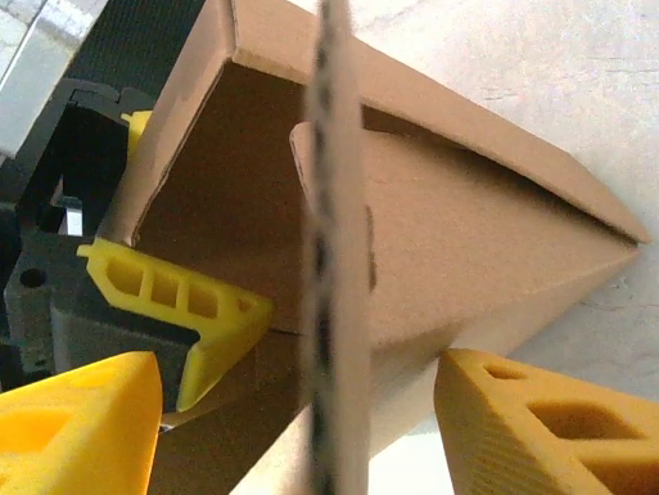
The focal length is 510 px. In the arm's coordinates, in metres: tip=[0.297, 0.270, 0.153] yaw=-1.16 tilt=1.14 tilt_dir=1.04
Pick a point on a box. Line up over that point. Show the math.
Box: at (495, 232)
Going straight down, the gripper lands at: (618, 375)
Error right in the image ~ 0.018 m (measured in the arm's xy plane; from this camera angle, the point appears left of the landing spot)
Error up in the image ~ 0.030 m
Image right, in the arm's axes = (cos(yaw), sin(yaw)) = (cos(-1.16), sin(-1.16)) = (0.399, -0.917)
Image up, in the arm's axes = (-sin(yaw), cos(yaw)) = (0.917, 0.399)
Move = error right * image right + error up * image up = 0.018 * (0.399, -0.917) + 0.030 * (0.917, 0.399) = (0.035, -0.005) m
Target = tip + move = (0.297, 0.270) + (0.035, -0.005) = (0.332, 0.265) m
Distance to move = sqrt(0.035**2 + (-0.005)**2) = 0.035 m
Lined up before the move (within 0.02 m)? 0.035 >= 0.02, so no
